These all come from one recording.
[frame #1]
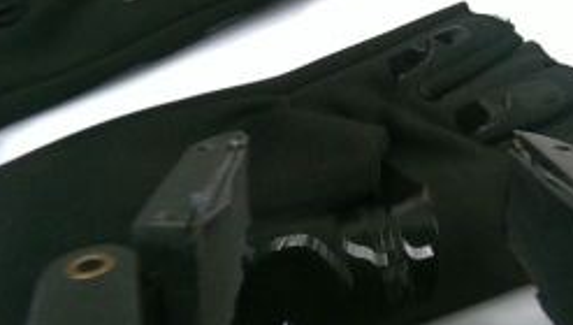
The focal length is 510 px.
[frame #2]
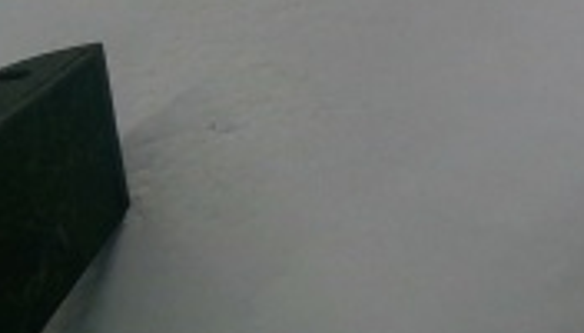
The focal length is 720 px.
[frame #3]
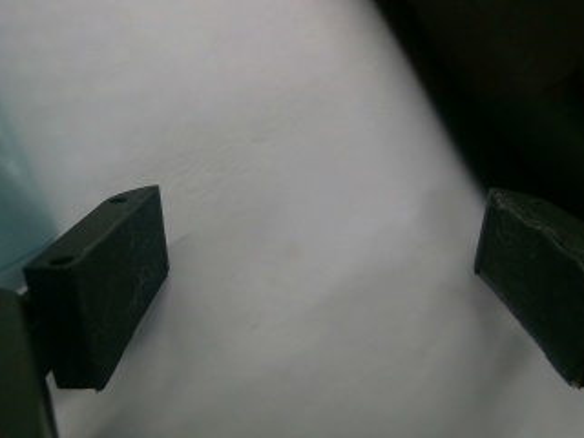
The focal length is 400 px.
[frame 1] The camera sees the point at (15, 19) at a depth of 184 mm.
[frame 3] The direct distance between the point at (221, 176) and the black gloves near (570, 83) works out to 102 mm.
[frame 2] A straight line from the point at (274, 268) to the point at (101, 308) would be 22 mm long.
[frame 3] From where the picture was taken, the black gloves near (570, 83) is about 108 mm away.
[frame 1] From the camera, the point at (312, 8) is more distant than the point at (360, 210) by 69 mm.
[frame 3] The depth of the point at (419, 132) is 131 mm.
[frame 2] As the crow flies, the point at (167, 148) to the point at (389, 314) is 38 mm.
